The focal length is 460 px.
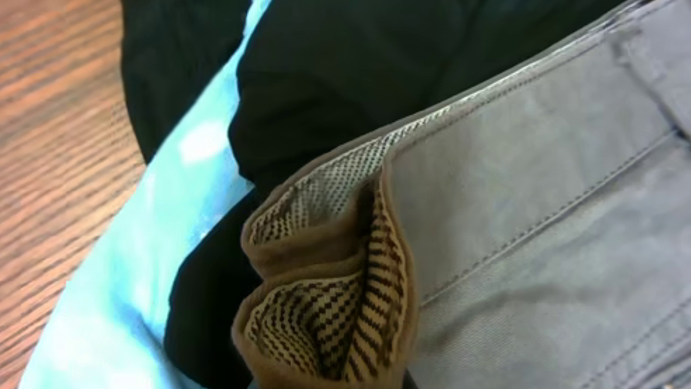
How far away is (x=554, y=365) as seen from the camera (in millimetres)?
149

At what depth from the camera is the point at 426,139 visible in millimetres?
147

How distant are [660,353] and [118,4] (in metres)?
0.225

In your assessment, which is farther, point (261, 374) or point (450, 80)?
point (450, 80)

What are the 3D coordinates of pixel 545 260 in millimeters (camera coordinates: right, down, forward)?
(66, 22, 153)

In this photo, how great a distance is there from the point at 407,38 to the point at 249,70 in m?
0.058

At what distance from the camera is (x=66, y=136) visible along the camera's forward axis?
15.6cm

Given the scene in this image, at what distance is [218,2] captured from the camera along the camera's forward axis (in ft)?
0.527

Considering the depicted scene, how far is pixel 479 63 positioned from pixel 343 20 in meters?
0.052

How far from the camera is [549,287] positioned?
15.2cm

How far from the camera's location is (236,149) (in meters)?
0.155

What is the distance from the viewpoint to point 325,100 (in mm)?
154

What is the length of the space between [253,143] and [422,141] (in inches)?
2.23

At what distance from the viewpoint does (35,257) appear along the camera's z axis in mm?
151

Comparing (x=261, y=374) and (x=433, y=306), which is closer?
(x=261, y=374)

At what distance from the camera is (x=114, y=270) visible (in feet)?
0.493

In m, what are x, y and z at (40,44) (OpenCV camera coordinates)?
(-0.111, -0.054, 0.158)

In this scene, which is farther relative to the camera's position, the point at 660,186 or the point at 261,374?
the point at 660,186

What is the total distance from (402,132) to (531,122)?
0.048 meters

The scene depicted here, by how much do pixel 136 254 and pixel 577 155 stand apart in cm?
15.4

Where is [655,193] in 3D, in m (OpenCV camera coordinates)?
(0.108, -0.001, 0.161)
